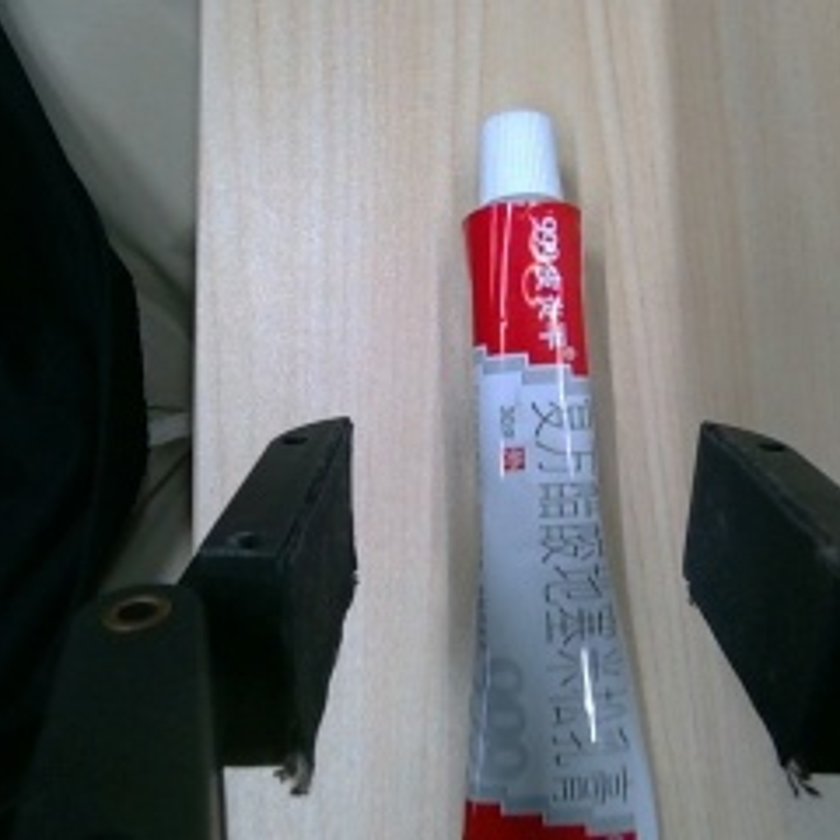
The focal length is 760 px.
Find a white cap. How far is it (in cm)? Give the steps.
Location: (516, 173)
Edges: (481, 157), (554, 157)
Size in pixels = 554 - 481 = 73 px
Real size ≈ 1.3 cm
Distance from the camera = focal length · real size / size in pixels = 760 · 1.3 / 73 = 13.5 cm
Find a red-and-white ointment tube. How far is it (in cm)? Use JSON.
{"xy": [558, 761], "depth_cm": 12.3}
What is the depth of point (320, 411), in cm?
14.7
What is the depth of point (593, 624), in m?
0.12
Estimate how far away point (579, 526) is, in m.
0.12
